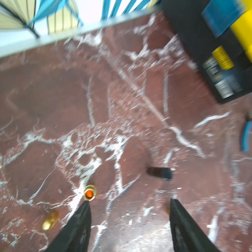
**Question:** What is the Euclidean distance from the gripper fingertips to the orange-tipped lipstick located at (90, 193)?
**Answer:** 14.8 cm

